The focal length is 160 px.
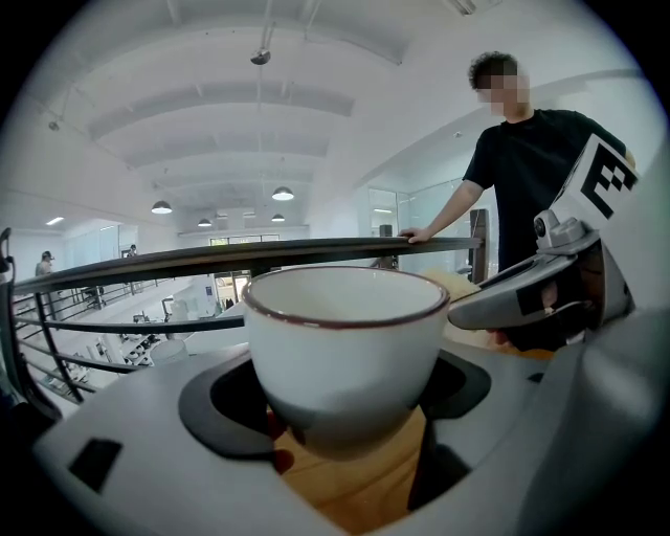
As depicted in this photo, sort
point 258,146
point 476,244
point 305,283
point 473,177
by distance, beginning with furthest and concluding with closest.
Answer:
point 258,146 → point 476,244 → point 473,177 → point 305,283

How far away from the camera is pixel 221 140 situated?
2315 mm

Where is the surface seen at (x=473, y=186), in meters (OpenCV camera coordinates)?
(0.566, -0.328, 0.494)

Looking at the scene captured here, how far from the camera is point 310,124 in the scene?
8.455 feet

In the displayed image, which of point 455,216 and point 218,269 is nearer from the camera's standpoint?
point 218,269

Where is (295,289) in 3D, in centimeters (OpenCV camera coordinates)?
(-2.3, 1.3, 8.7)

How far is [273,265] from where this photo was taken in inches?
17.53

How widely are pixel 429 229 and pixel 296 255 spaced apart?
56.6 centimetres

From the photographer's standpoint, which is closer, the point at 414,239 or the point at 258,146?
the point at 414,239

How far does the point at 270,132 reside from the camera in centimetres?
255.5

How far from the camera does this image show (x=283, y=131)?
261.6cm

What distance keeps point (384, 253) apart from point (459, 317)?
0.521 metres

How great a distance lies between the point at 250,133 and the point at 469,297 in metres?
4.044

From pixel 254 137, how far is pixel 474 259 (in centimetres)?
417.5

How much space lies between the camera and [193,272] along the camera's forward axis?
35.3 centimetres

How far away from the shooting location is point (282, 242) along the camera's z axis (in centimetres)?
44.6

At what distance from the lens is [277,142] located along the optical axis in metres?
2.895

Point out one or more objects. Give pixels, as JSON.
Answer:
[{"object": "white cup", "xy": [344, 344]}]
